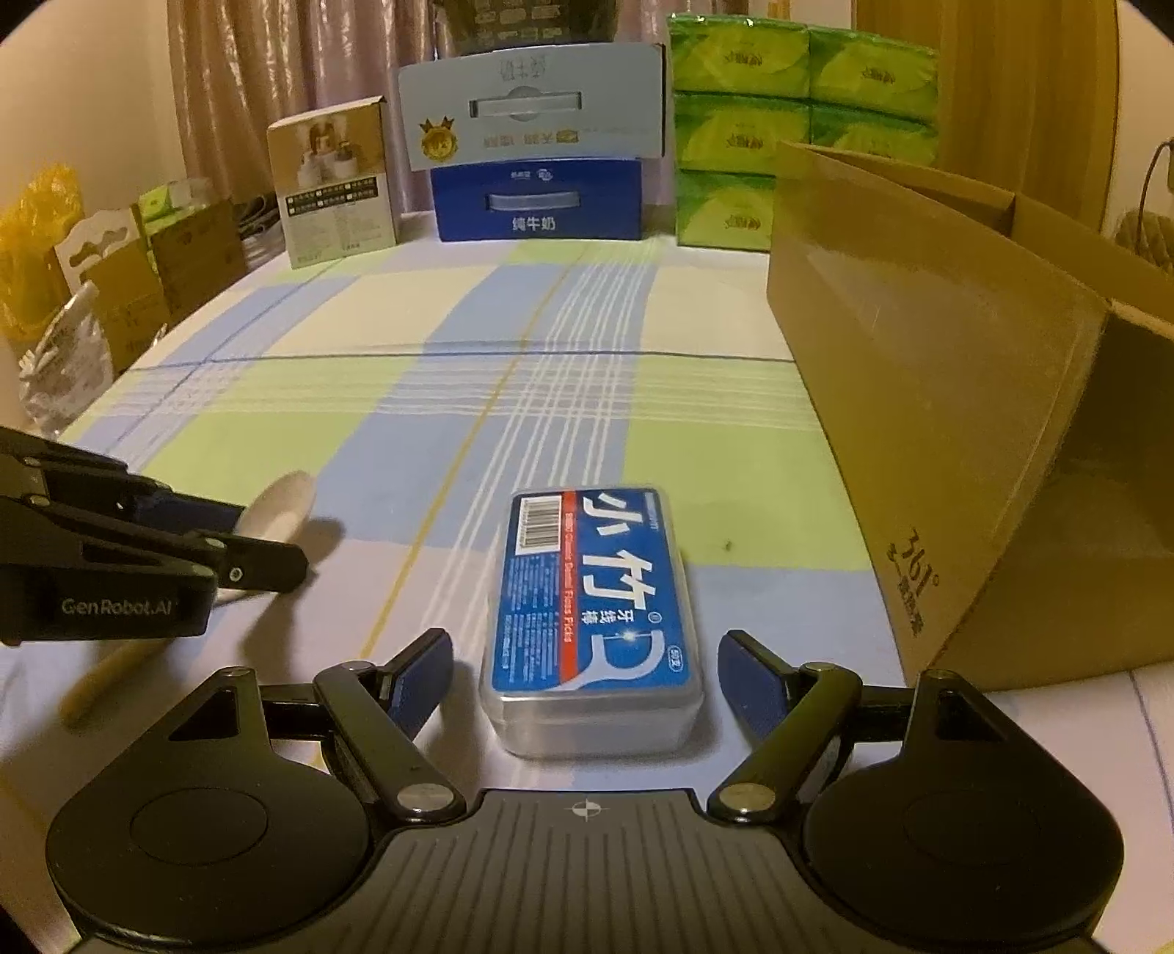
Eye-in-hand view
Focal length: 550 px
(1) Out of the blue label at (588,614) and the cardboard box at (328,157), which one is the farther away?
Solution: cardboard box
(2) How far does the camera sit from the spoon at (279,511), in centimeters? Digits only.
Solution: 20.1
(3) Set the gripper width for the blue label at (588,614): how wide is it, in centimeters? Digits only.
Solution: 4.2
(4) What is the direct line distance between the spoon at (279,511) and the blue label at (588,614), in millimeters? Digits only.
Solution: 150
